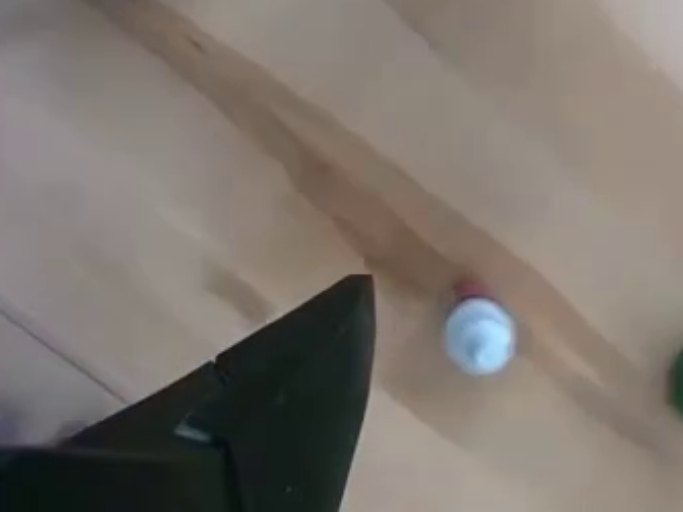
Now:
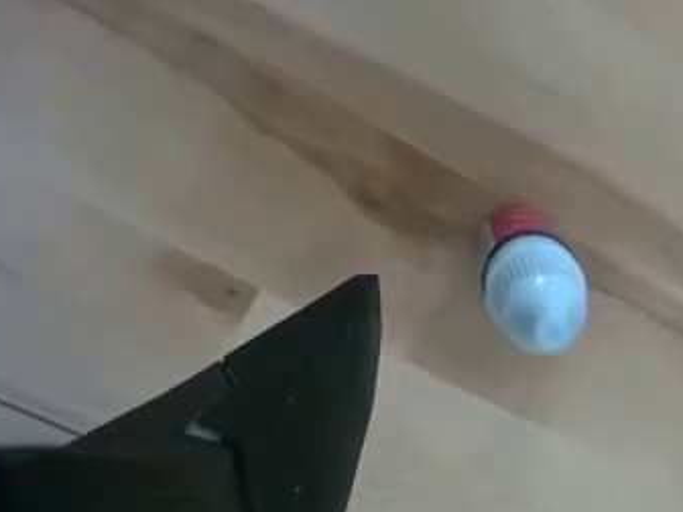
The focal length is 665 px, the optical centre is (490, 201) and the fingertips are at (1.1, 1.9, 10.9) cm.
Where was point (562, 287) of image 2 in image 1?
[499, 331]
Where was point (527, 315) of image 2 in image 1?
[474, 343]
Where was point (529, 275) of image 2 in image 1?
[479, 319]
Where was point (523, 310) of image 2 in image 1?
[472, 339]
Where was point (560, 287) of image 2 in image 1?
[498, 330]
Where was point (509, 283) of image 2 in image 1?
[466, 323]
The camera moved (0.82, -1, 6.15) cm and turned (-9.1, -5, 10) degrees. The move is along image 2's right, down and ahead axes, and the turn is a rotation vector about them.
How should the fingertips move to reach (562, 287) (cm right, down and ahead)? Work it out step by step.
Match in image 1: (499, 331)
Lens distortion: small
Corrected for the turn = (499, 331) rotated by (9.1, 5, -10) degrees = (570, 216)
Shift in y = 216 - 287 = -71 px
Pixels from centre = 216 - 201 = 15 px
Depth = (focal length × move down - pixels from centre × move ahead) / shift = (665 × (-1) - 15 × 6.15) / (-71) = (-665 - 92.25) / (-71) = -757.25 / (-71) = 10.7 cm
Right of the camera = (x - centre x) × depth / focal length = (562 - 490) × 10.7 / 665 = 1.2 cm
Down from the camera = (y - centre y) × depth / focal length = (287 - 201) × 10.7 / 665 = 1.4 cm
Offset = (right, down, depth) - fingertips = (1.2, 1.4, 10.7) - (1.1, 1.9, 10.9) = (0.1, -0.5, -0.2) cm
Would the fingertips close on that exact spot? yes
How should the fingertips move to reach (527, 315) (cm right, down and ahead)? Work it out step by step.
Match in image 1: (474, 343)
Lens distortion: small
Corrected for the turn = (474, 343) rotated by (9.1, 5, -10) degrees = (547, 232)
Shift in y = 232 - 315 = -83 px
Pixels from centre = 232 - 201 = 31 px
Depth = (focal length × move down - pixels from centre × move ahead) / shift = (665 × (-1) - 31 × 6.15) / (-83) = (-665 - 190.65) / (-83) = -855.65 / (-83) = 10.3 cm
Right of the camera = (x - centre x) × depth / focal length = (527 - 490) × 10.3 / 665 = 0.6 cm
Down from the camera = (y - centre y) × depth / focal length = (315 - 201) × 10.3 / 665 = 1.8 cm
Offset = (right, down, depth) - fingertips = (0.6, 1.8, 10.3) - (1.1, 1.9, 10.9) = (-0.5, -0.1, -0.6) cm
Would the fingertips close on that exact spot? yes
